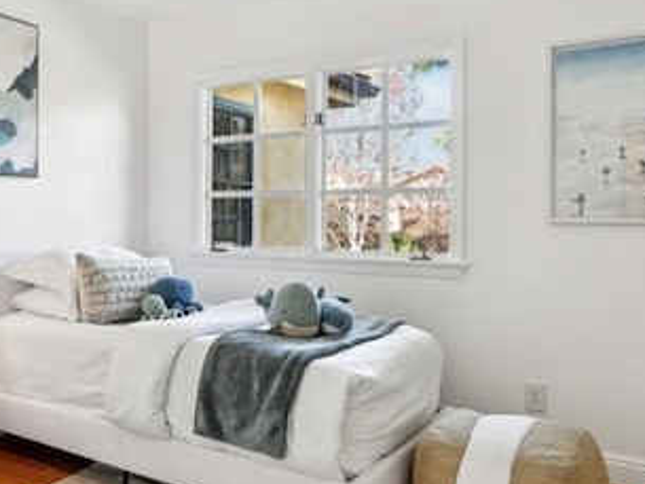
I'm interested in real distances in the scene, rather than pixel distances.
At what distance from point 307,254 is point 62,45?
1.84m

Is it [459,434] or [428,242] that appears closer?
[459,434]

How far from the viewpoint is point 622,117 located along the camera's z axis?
2.96 metres

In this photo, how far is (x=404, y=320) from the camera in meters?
3.46

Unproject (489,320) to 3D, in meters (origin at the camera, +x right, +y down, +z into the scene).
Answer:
(0.77, 0.36, 3.27)

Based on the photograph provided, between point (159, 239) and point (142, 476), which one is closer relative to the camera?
point (142, 476)

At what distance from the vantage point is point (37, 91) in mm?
3418

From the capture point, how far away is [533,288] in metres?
3.18

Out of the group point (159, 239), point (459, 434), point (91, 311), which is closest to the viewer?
point (459, 434)

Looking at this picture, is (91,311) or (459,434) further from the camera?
(91,311)

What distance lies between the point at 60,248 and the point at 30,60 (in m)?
1.03

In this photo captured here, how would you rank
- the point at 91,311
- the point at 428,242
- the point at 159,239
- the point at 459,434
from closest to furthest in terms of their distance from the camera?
the point at 459,434 → the point at 91,311 → the point at 428,242 → the point at 159,239

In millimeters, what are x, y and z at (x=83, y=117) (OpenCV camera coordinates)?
(-1415, -739, 3747)

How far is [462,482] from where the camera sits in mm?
2156

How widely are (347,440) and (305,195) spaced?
184 centimetres

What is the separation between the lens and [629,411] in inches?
119

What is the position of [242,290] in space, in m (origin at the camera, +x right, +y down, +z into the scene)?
(-0.49, 0.29, 3.94)

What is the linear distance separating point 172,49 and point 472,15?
1909 mm

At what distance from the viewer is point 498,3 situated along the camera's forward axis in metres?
3.20

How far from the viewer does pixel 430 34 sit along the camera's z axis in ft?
11.0

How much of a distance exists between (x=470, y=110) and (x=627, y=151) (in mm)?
692

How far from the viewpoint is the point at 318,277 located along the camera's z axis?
3693mm

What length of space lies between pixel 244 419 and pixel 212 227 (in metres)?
2.03
